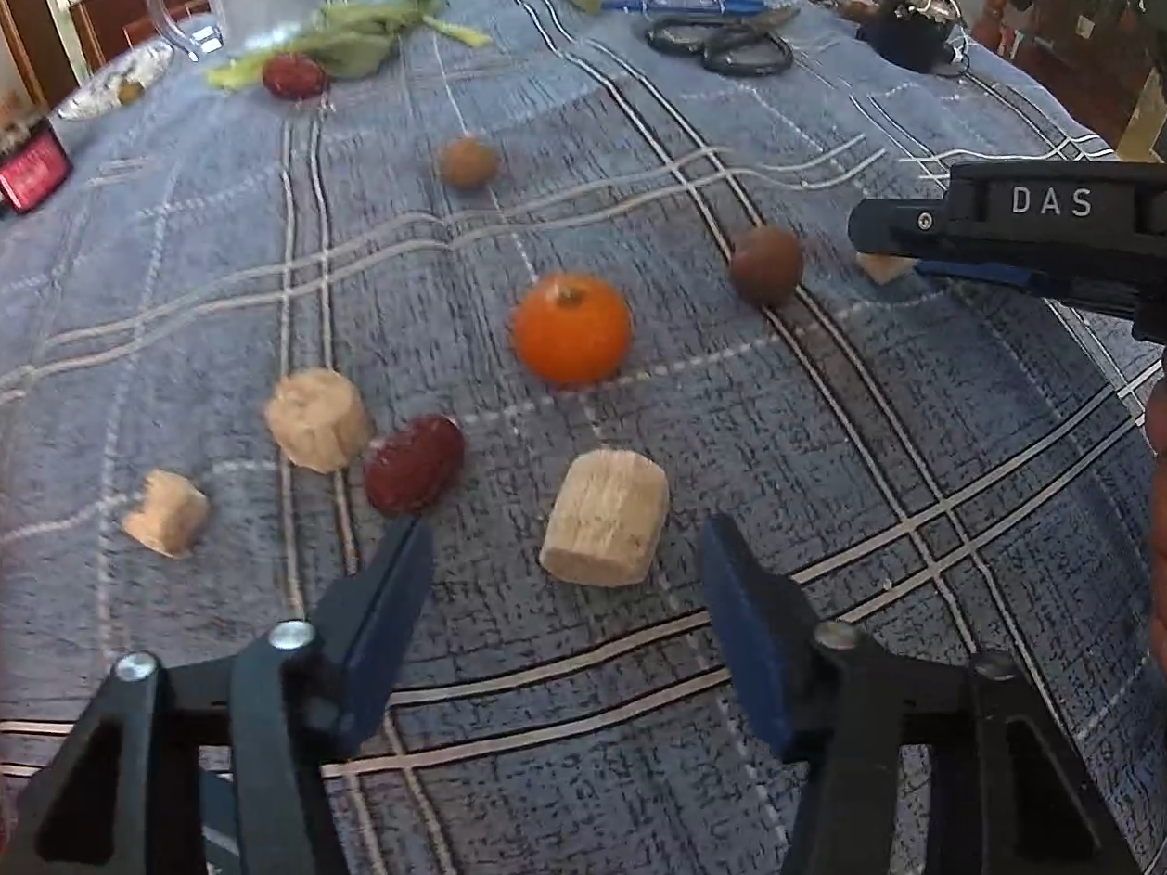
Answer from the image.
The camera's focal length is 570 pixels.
Estimate how far the round orange fruit at (570, 328) lies from the blue cloth at (756, 452) in the physical scene.
About 59 millimetres
Would you mind estimating how wide the dark red wrinkled date at (415, 465) is?
About 20 millimetres
I need the width of the round orange fruit at (570, 328).
About 33 millimetres
Say the depth of the dark red wrinkled date at (415, 465).
About 132 millimetres
Please estimate the real-world length of the dark red wrinkled date at (415, 465), taking its longest visible dimension.
About 28 millimetres
